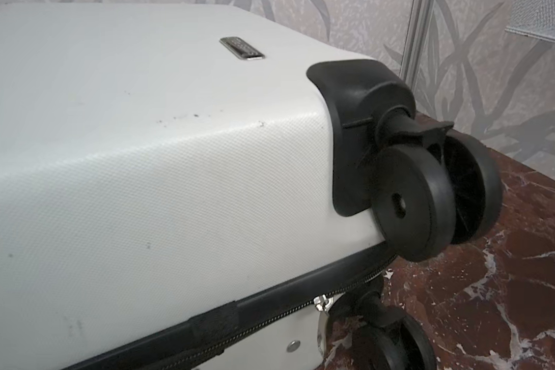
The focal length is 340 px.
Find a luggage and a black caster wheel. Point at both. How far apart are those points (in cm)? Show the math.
Luggage: at (123, 180), depth ≈ 11.9 cm
Black caster wheel: at (469, 165), depth ≈ 16.6 cm
Gap across the image ≈ 14.0 cm
Depth gap = 16.6 - 11.9 = 4.7 cm
Straight-line distance = √(gap across the image² + depth gap²) = √(14.0² + 4.7²) = 14.8 cm
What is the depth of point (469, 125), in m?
0.787
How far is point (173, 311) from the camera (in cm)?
16.0
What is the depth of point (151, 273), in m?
0.145
